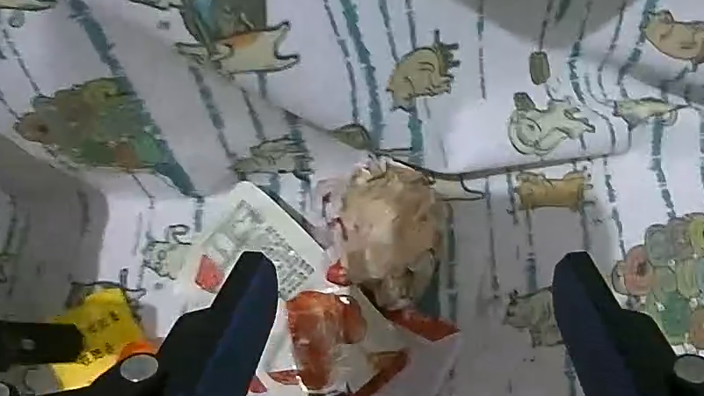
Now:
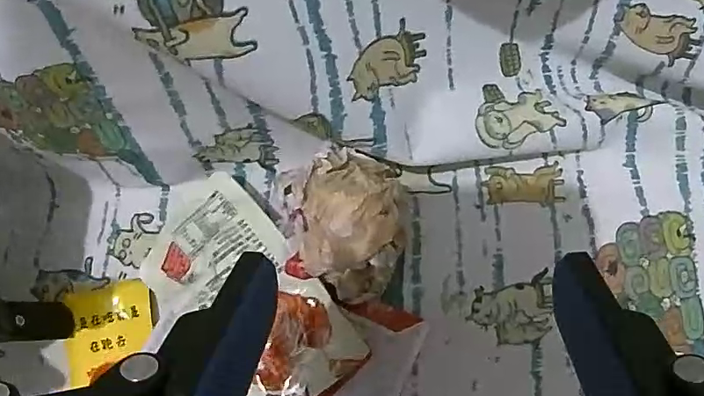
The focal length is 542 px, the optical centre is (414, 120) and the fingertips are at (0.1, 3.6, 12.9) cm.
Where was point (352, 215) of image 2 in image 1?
[391, 223]
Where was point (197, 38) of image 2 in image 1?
[241, 52]
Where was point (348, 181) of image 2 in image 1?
[387, 190]
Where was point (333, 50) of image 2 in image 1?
[372, 62]
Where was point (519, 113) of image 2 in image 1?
[550, 120]
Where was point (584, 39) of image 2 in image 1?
[610, 46]
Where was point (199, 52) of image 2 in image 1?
[243, 66]
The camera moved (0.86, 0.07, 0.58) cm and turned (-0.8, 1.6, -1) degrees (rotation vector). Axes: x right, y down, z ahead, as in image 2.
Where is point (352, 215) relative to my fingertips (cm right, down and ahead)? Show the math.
In image 1: (391, 223)
Lens distortion: small
Corrected for the turn = (391, 223) rotated by (0.8, -1.6, 1) degrees = (374, 215)
Disparity in x = 374 − 352 = 22 px
Pixels from centre = 374 − 414 = -40 px
Depth = (focal length × move right − pixels from centre × move ahead) ÷ disparity = (542 × 0.86 − (-40) × 0.58) ÷ 22 = (466.12 − (-23.2)) ÷ 22 = 489.32 ÷ 22 = 22.2 cm
Right of the camera = (x − centre x) × depth ÷ focal length = (352 − 414) × 22.2 ÷ 542 = -2.5 cm
Down from the camera = (y − centre y) × depth ÷ focal length = (215 − 120) × 22.2 ÷ 542 = 3.9 cm
From the fingertips = (right, down, depth) − fingertips = (-2.5, 3.9, 22.2) − (0.1, 3.6, 12.9) = (-2.6, 0.3, 9.3) cm
Would the fingertips close on that exact spot? no
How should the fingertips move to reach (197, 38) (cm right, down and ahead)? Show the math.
In image 1: (241, 52)
Lens distortion: too large to triangulate
Depth by eye ≈ 16.7 cm
Right of the camera ≈ -7.2 cm
Down from the camera ≈ -2.7 cm
From the fingertips = (right, down, depth) − fingertips = (-7.2, -2.7, 16.7) − (0.1, 3.6, 12.9) = (-7.3, -6.3, 3.8) cm
Would the fingertips close on that exact spot? no
